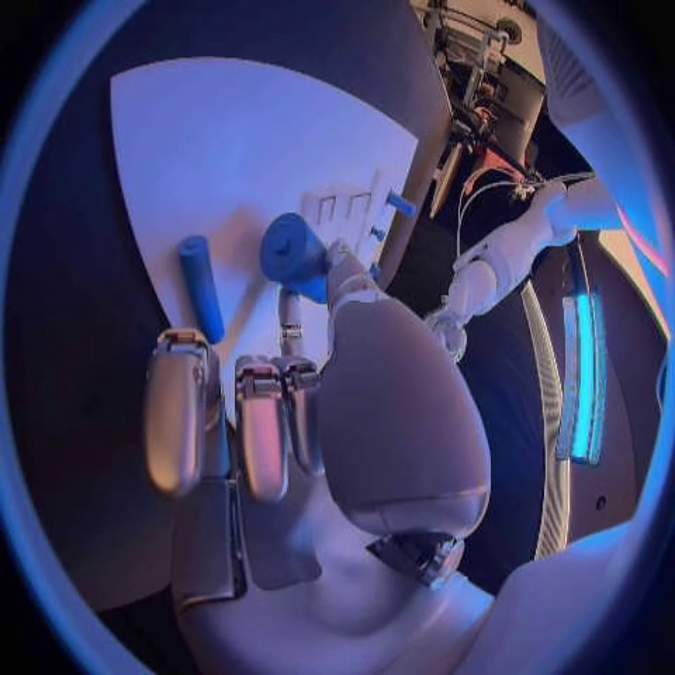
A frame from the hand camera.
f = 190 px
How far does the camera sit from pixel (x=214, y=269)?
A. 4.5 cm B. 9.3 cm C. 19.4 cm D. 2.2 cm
B
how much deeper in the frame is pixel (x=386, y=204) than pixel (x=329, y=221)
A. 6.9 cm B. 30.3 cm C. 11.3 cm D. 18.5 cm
C
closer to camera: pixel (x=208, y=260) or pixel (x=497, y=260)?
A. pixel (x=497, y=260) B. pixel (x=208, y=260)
B
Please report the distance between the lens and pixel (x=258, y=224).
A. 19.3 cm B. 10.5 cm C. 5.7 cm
B
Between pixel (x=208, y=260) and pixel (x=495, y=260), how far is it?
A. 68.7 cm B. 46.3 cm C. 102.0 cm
B
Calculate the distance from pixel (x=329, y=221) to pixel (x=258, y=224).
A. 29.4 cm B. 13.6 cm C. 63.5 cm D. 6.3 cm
D
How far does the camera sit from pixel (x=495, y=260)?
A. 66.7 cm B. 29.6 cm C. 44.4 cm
B
